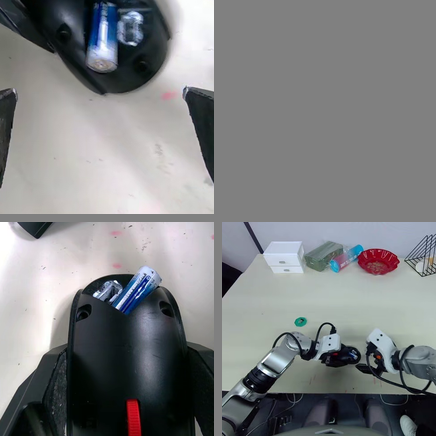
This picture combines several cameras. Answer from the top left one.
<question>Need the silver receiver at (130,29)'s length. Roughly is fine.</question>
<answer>2 cm.</answer>
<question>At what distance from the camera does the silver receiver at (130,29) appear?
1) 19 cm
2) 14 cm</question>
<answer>2)</answer>
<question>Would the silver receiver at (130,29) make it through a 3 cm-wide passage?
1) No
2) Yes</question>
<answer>2)</answer>
